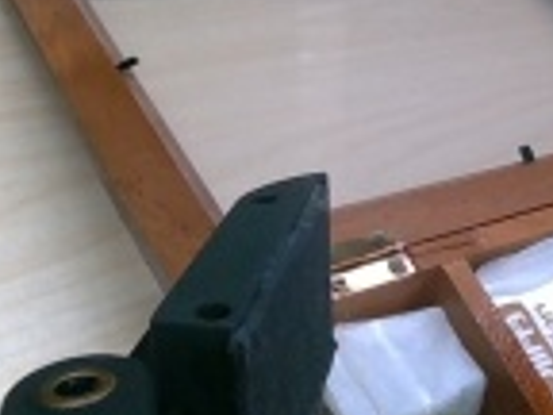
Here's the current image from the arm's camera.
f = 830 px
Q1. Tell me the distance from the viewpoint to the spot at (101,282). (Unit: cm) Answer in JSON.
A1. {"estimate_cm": 24.7}

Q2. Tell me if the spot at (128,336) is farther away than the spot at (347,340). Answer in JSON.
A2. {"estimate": true}

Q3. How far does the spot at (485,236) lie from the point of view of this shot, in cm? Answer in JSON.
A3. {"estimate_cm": 21.3}

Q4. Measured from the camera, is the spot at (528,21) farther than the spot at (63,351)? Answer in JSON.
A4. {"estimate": true}

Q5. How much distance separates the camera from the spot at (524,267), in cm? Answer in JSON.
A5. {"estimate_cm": 22.0}

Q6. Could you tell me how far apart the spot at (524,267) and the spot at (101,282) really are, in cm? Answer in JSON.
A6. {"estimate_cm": 11.7}

